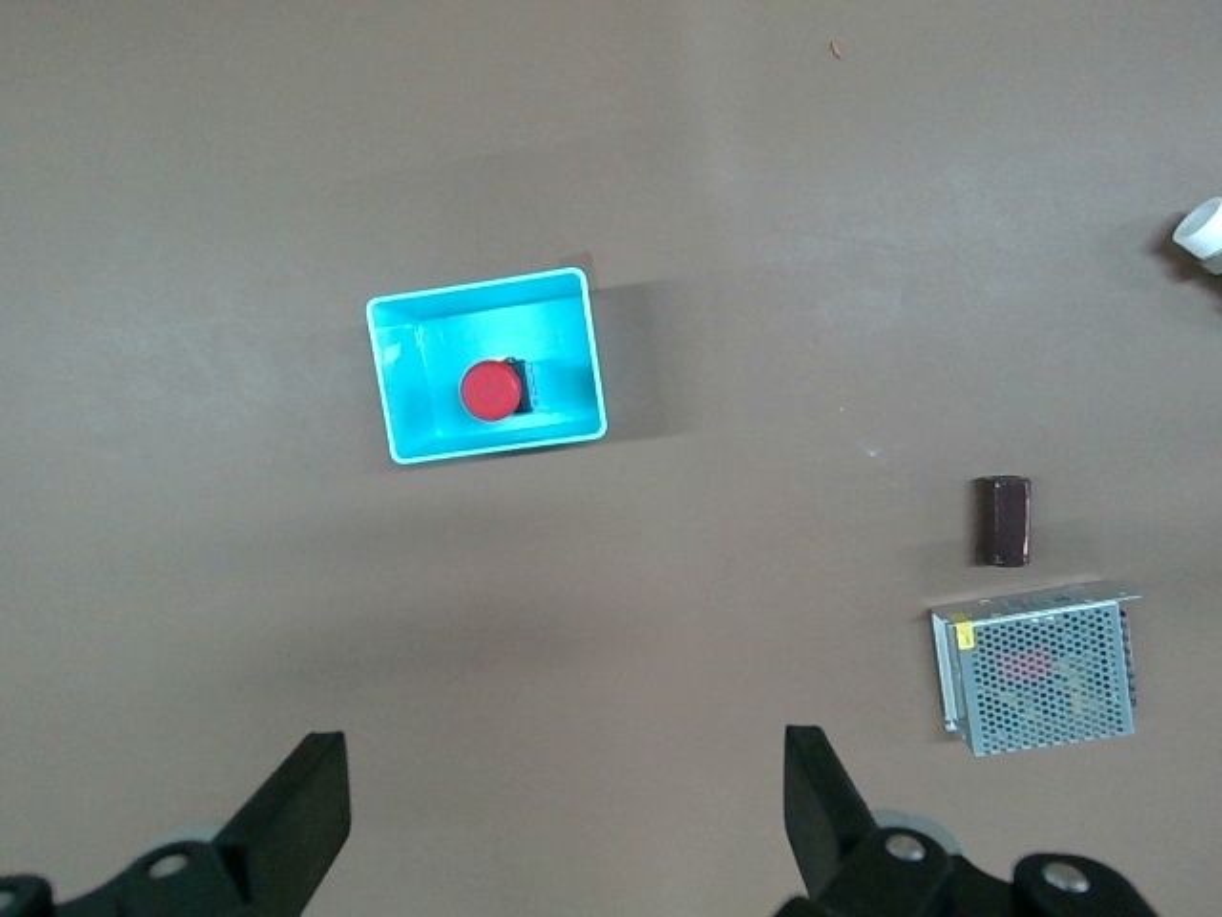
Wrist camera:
<question>What gripper opening do I need for the red button?
[1] 3.7 cm
[2] 1.9 cm</question>
<answer>1</answer>
